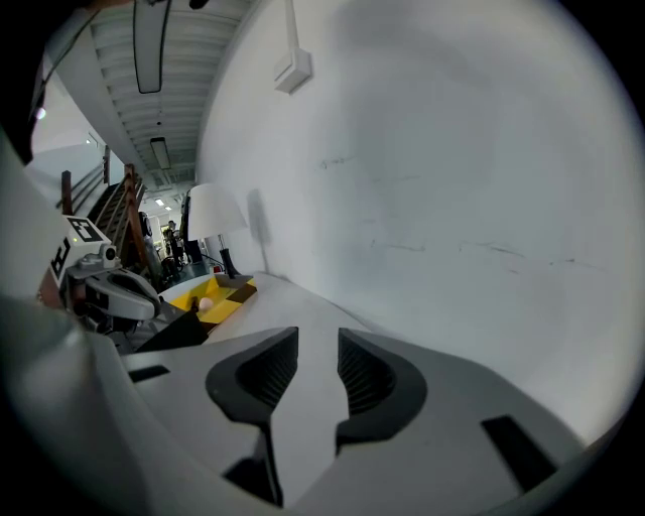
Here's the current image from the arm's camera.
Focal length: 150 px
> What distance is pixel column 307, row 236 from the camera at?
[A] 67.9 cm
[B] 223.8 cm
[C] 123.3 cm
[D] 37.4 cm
[D] 37.4 cm
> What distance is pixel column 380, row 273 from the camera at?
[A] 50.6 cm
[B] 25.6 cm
[B] 25.6 cm
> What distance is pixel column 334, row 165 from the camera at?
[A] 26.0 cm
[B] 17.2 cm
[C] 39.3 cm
[A] 26.0 cm
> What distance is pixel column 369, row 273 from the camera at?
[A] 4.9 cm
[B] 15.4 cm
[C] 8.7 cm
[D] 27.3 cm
[D] 27.3 cm
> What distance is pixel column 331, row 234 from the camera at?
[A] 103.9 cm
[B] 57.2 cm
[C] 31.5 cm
[C] 31.5 cm
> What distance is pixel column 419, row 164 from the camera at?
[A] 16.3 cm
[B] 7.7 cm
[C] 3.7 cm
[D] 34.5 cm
[A] 16.3 cm
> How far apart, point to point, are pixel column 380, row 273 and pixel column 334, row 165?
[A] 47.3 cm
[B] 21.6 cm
[B] 21.6 cm
